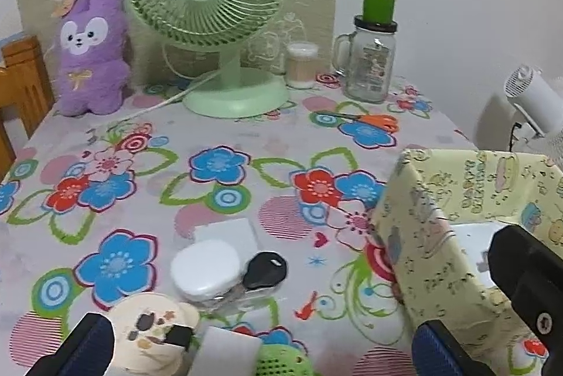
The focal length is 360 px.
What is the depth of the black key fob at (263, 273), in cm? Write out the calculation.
True span ≈ 3.0 cm
Opposite edges: (260, 252), (266, 289)
Apparent span = √((266 − 260)² + (289 − 252)²) = 37 px
Depth = focal length × true span ÷ apparent span = 360 × 3.0 ÷ 37 = 29.2 cm
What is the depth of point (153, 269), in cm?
31.6
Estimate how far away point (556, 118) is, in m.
0.578
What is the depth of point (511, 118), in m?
0.802
